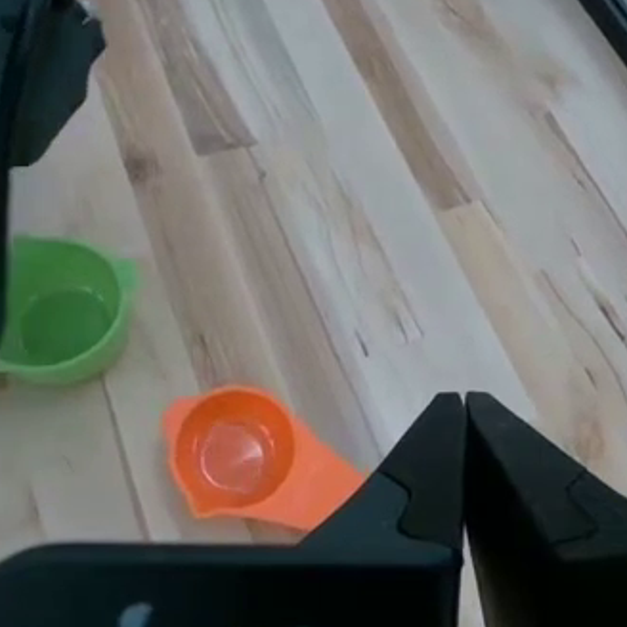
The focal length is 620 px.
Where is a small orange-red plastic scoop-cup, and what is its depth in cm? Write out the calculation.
Position in the image: (257, 471)
Edges: (204, 515), (293, 414)
Size in pixels = √((293 − 204)² + (515 − 414)²) = 135 px
Actual size ≈ 6.2 cm
Distance = focal length × actual size / size in pixels = 620 × 6.2 / 135 = 28.5 cm
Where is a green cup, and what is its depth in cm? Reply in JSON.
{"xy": [71, 283], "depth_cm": 33.9}
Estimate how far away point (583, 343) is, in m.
0.394
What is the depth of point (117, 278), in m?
0.322
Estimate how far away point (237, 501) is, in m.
0.295
